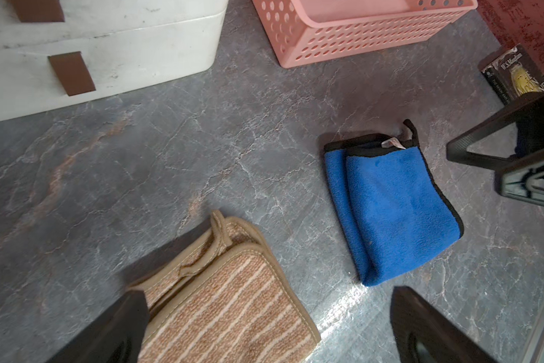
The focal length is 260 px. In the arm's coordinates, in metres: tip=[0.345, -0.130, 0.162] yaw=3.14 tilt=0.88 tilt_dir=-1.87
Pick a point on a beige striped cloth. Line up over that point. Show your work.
Beige striped cloth: pixel (232, 330)
Where the gripper would land: (215, 277)
Error right in the picture ~ 0.017 m
Error up in the picture ~ -0.038 m
Picture right, in the arm's axes = (cos(yaw), sin(yaw)) = (cos(3.14), sin(3.14)) = (-1.000, 0.002)
Picture up, in the arm's axes = (-sin(yaw), cos(yaw)) = (-0.002, -1.000)
Move = error right * picture right + error up * picture up = 0.017 * (-1.000, 0.002) + (-0.038) * (-0.002, -1.000) = (-0.017, 0.038) m
Target = tip + move = (0.345, -0.130) + (-0.017, 0.038) = (0.328, -0.092) m
Length of the move = sqrt((-0.017)**2 + 0.038**2) = 0.042 m
Lined up already (within 0.02 m)? 0.042 >= 0.02, so no
